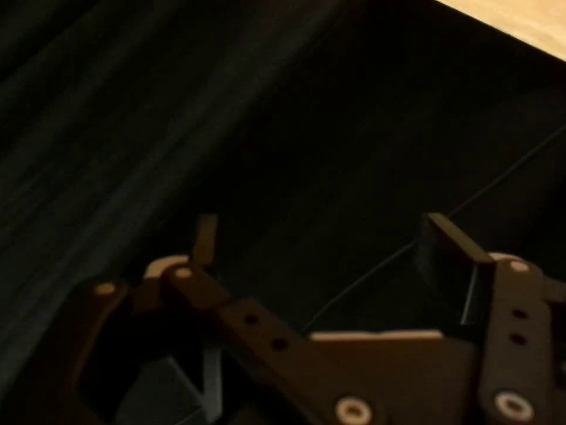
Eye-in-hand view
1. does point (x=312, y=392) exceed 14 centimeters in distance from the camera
No.
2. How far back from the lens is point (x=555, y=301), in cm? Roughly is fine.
About 11 centimeters from the camera.
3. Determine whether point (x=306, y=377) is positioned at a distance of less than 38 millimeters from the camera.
No.
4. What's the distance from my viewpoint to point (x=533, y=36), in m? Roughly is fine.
Depth: 0.33 meters.
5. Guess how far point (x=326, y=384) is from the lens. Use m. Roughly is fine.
Approximately 0.07 meters.
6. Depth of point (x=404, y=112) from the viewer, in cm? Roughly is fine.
Maybe 46 centimeters.
